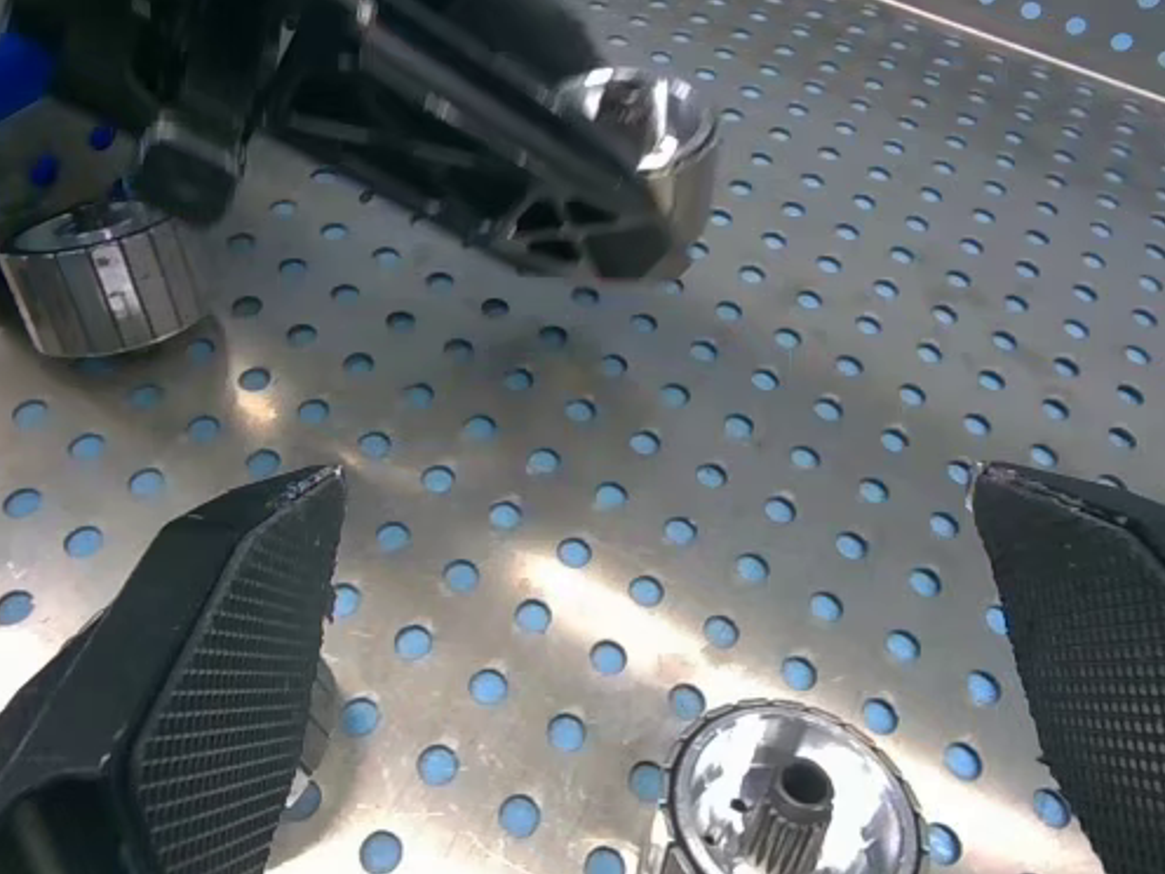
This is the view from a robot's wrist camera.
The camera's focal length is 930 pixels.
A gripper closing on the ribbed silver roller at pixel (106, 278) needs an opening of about 36 millimeters.
